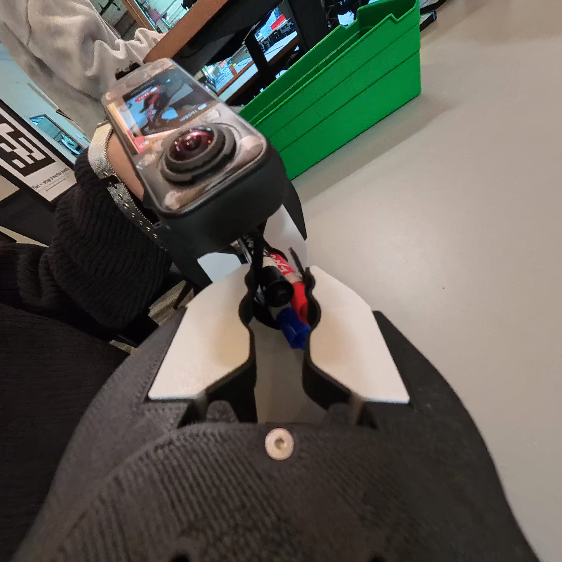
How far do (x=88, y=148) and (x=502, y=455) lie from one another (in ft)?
1.040

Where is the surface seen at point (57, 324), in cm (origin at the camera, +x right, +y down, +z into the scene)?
(-23.7, 4.6, 25.0)

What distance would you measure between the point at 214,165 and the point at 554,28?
0.440 m

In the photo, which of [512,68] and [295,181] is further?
[295,181]

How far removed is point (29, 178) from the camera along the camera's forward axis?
0.597 meters

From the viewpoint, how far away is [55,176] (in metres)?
0.671

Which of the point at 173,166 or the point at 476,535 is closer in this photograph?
the point at 476,535

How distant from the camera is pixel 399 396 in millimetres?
64

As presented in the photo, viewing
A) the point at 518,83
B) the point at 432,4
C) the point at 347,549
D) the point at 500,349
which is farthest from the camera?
the point at 432,4

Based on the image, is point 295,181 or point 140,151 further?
point 295,181

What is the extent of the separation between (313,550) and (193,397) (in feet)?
0.132

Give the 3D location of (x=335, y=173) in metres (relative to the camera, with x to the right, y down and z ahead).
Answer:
(0.078, -0.154, 0.337)

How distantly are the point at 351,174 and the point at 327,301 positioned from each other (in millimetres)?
270

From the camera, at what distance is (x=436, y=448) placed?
2.13 inches

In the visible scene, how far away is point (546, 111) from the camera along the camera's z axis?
0.202 m

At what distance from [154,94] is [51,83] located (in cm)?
103.5

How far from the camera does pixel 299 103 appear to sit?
0.316 meters

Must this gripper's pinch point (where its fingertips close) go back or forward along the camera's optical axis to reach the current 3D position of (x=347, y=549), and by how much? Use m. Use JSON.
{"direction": "back", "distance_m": 0.108}

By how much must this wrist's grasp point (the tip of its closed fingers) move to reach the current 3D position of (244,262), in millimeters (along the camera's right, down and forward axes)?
(-28, -7, 35)

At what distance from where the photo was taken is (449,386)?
67mm

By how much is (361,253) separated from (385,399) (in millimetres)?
178

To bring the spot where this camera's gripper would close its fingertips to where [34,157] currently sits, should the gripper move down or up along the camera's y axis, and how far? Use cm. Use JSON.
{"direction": "up", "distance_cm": 32.6}

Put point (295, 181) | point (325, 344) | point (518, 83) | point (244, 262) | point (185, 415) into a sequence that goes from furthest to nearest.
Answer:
point (295, 181) → point (518, 83) → point (244, 262) → point (325, 344) → point (185, 415)

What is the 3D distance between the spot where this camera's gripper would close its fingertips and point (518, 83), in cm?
32.3

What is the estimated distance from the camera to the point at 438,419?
0.195ft

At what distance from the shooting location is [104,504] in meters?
0.042

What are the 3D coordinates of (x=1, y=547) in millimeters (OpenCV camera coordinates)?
(-177, 169, 150)
